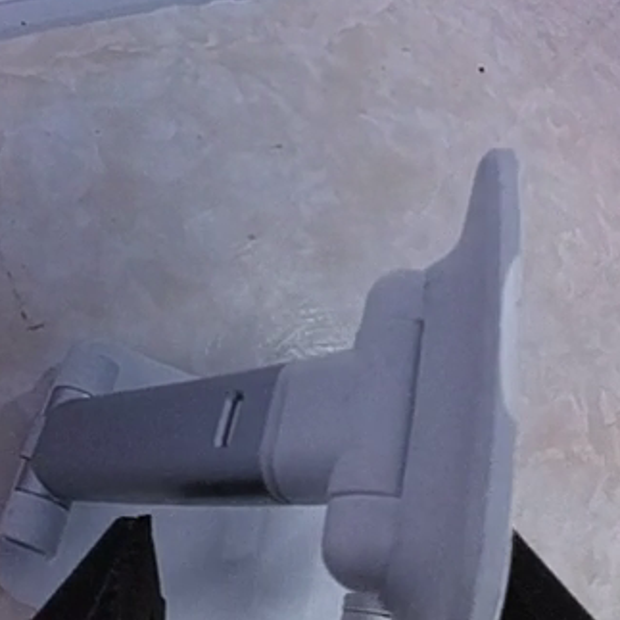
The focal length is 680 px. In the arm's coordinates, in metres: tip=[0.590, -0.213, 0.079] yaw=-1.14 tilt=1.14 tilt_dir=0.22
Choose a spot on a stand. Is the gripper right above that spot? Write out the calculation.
Stand: at (381, 438)
Where the gripper would land: (308, 545)
Offset right in the picture ≈ -0.005 m (as if seen from straight overhead; perspective puts the point's pixel right of the landing spot)
Offset up in the picture ≈ 0.008 m
Picture right, in the arm's axes = (cos(yaw), sin(yaw)) = (cos(-1.14), sin(-1.14)) = (0.418, -0.909)
Picture up, in the arm's axes = (-sin(yaw), cos(yaw)) = (0.909, 0.418)
Move = offset right × picture right + offset up × picture up = -0.005 × (0.418, -0.909) + 0.008 × (0.909, 0.418) = (0.005, 0.008) m
Goal = tip + move = (0.590, -0.213) + (0.005, 0.008) = (0.595, -0.205) m
Length of the move = √(0.005² + 0.008²) = 0.009 m
Lined up (within 0.02 m)? 0.009 < 0.02, so yes
